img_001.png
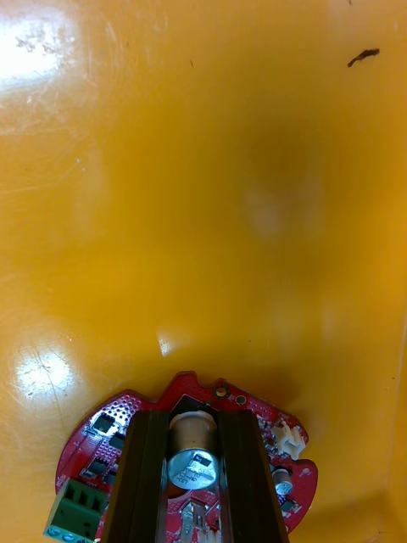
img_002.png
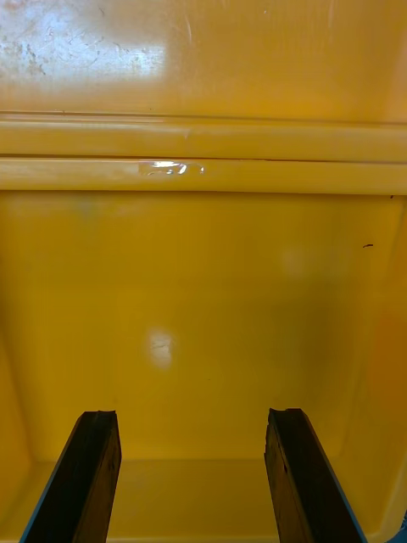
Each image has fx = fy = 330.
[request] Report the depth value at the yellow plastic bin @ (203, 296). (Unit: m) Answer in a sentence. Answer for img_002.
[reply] I'd estimate 0.255 metres.
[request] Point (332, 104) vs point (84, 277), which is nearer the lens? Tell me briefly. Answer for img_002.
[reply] Looks like point (332, 104).
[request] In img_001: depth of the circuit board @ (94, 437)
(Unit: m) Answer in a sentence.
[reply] It's roughly 0.105 metres from the lens.
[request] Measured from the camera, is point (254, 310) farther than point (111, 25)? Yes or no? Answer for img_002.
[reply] yes
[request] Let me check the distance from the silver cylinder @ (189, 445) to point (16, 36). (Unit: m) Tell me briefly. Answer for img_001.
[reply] 0.104 metres or so.
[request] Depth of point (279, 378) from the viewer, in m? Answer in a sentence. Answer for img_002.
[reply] Its depth is about 0.286 metres.
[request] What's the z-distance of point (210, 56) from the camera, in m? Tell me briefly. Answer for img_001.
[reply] 0.071 metres or so.
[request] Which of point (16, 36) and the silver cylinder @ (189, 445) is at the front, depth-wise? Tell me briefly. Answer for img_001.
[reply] Should be point (16, 36).
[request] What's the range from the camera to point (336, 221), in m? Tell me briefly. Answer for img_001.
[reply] 0.092 metres or so.
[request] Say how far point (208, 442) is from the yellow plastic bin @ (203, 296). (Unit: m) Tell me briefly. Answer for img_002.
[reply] Roughly 0.154 metres in a straight line.
